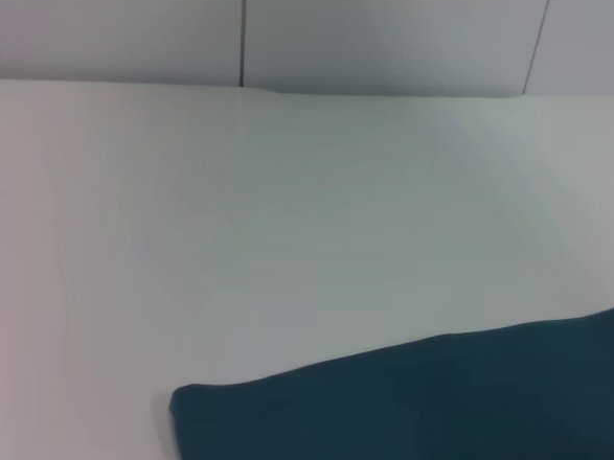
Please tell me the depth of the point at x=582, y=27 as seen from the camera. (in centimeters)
81.5 cm

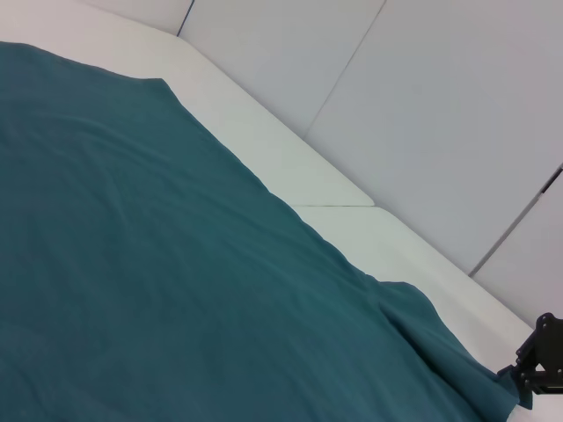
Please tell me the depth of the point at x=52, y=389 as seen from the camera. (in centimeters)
27.5 cm

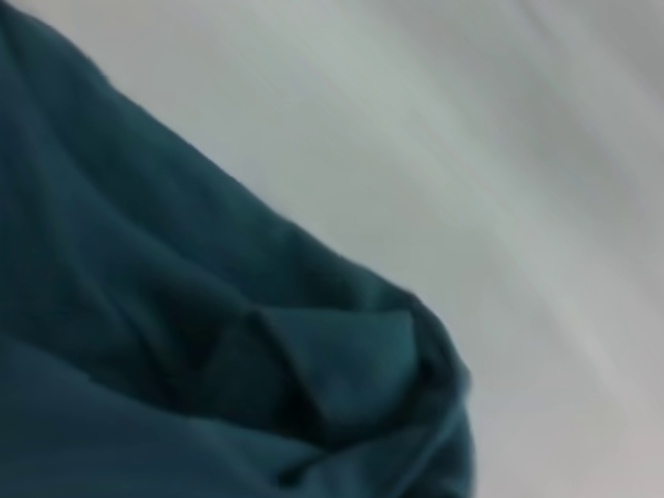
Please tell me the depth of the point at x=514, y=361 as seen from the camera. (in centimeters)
38.4 cm

